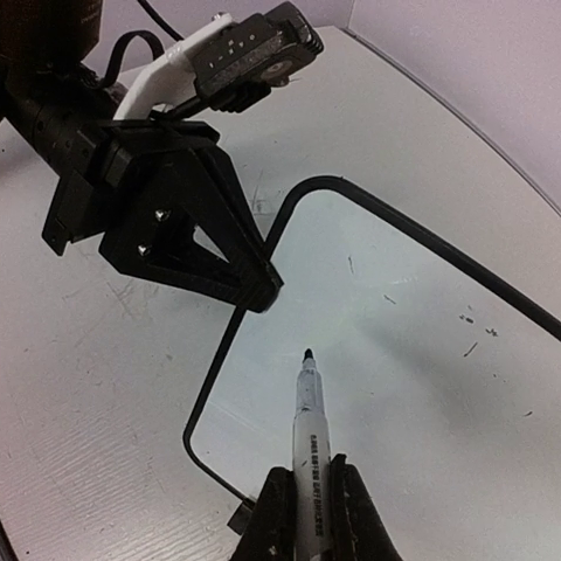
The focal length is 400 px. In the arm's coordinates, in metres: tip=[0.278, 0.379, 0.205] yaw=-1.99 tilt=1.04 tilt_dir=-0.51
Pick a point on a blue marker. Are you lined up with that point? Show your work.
Blue marker: pixel (309, 427)
Spot straight below the gripper: (319, 483)
Offset right in the picture ≈ -0.002 m
Offset up in the picture ≈ 0.015 m
Picture right, in the arm's axes = (cos(yaw), sin(yaw)) = (cos(-1.99), sin(-1.99)) = (-0.407, -0.913)
Picture up, in the arm's axes = (-sin(yaw), cos(yaw)) = (0.913, -0.407)
Move = offset right × picture right + offset up × picture up = -0.002 × (-0.407, -0.913) + 0.015 × (0.913, -0.407) = (0.015, -0.004) m
New position = tip + move = (0.278, 0.379) + (0.015, -0.004) = (0.293, 0.375) m
Length of the move = √(0.015² + (-0.004)²) = 0.016 m
Lined up (within 0.02 m)? 0.016 < 0.02, so yes
